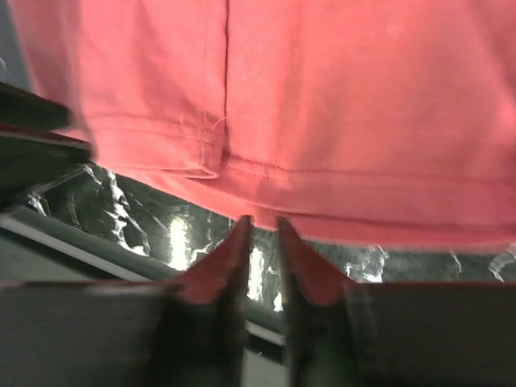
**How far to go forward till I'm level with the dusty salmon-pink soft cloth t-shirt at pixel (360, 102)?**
2.5 centimeters.

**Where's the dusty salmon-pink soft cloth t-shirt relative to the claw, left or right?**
Right.

